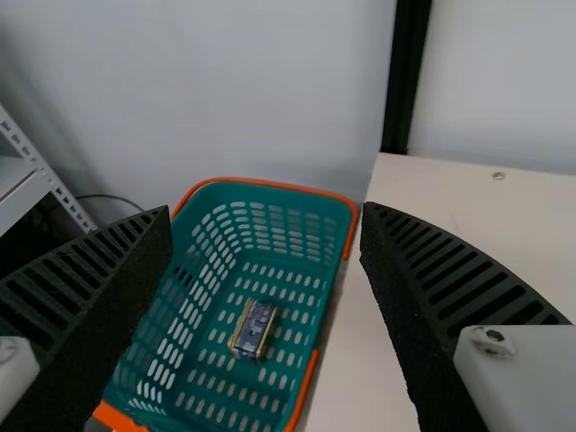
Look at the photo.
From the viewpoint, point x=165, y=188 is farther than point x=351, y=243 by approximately 0.419 m.
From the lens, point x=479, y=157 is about 0.541 m away.
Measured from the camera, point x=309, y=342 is 0.381 m away.
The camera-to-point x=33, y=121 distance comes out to 0.852 m.
